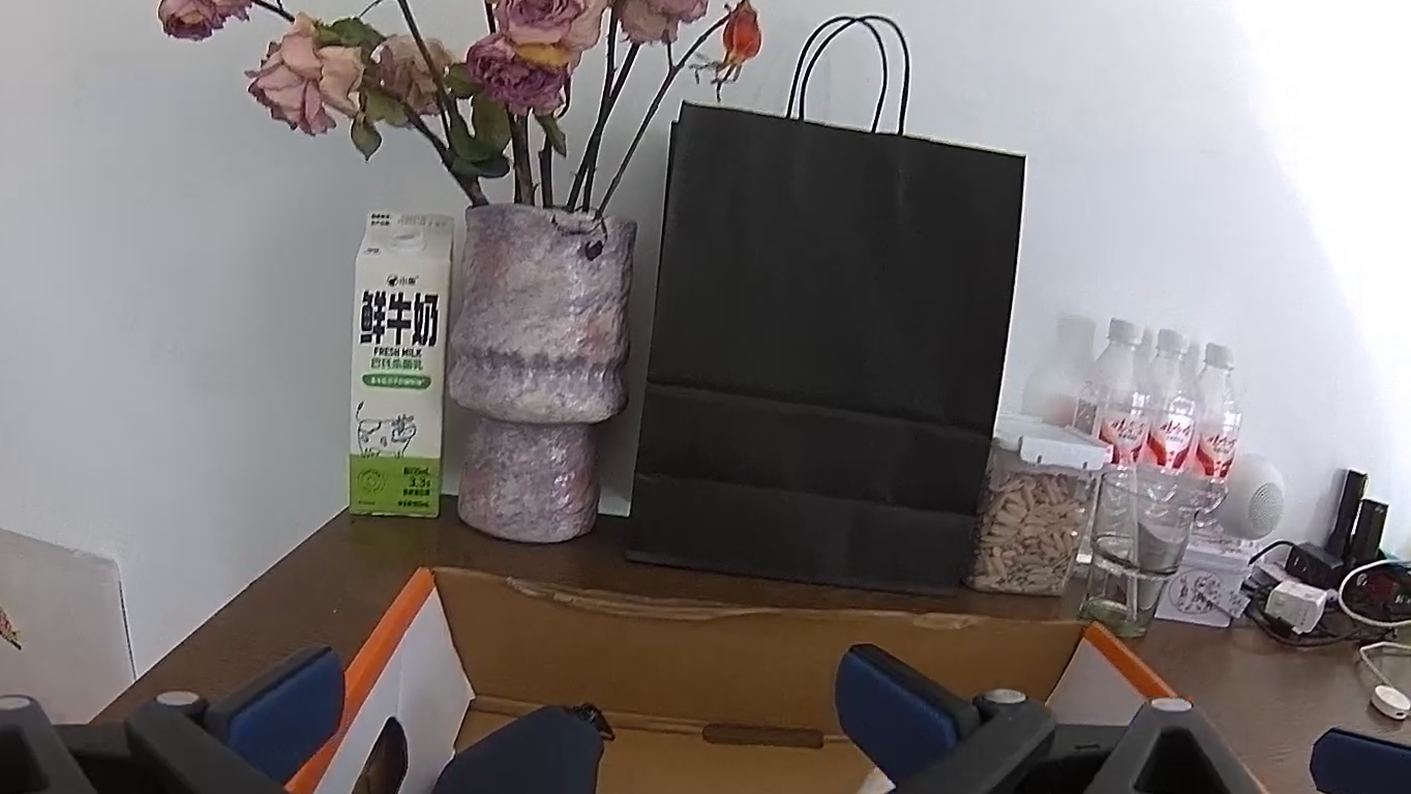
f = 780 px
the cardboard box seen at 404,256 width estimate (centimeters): 6.9
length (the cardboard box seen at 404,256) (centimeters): 23.0
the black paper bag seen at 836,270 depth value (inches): 19.6
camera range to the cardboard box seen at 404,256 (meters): 0.545
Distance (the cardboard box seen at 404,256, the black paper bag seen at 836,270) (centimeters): 30.9
